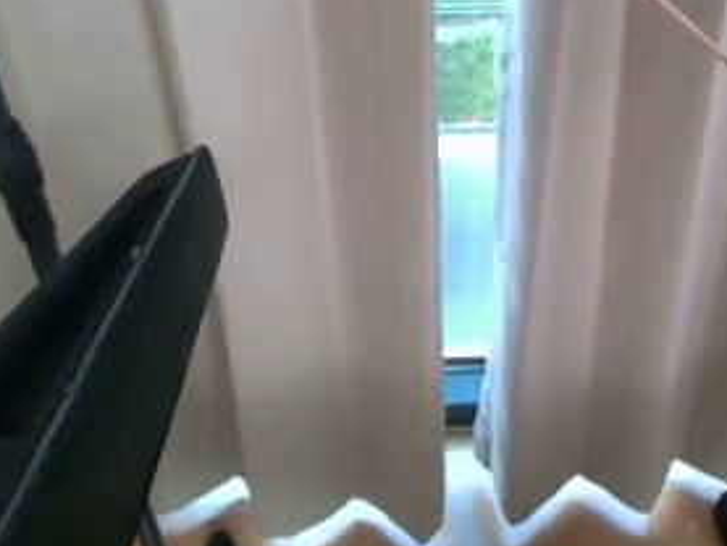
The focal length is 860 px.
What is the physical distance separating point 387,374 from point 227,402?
20.7 centimetres

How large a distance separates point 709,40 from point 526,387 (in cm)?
49.5

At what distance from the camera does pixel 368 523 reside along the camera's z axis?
1.326 meters

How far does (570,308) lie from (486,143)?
235mm

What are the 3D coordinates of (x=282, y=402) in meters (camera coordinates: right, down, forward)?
(-0.098, 0.160, 1.115)

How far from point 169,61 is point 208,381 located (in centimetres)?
46.6

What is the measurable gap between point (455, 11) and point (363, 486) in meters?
0.760

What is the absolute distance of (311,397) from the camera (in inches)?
44.78

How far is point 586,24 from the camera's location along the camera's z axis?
0.754m

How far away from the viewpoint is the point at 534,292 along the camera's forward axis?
0.948 meters

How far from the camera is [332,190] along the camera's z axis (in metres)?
0.930

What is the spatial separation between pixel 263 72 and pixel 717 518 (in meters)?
0.952

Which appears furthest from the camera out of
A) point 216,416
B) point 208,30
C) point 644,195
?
point 216,416

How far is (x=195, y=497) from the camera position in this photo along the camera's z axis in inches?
51.43

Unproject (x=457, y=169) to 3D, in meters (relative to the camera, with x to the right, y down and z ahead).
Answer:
(0.103, -0.113, 0.923)

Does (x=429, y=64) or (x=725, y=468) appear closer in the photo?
(x=429, y=64)

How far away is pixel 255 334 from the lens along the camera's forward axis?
1020mm

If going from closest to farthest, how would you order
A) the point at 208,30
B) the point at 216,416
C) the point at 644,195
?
the point at 208,30, the point at 644,195, the point at 216,416

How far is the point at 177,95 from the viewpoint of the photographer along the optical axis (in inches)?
31.67

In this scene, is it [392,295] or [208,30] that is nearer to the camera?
[208,30]

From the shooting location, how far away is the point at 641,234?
3.048 feet

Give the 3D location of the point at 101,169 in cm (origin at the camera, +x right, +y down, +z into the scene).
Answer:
(-25.8, -10.6, 89.7)
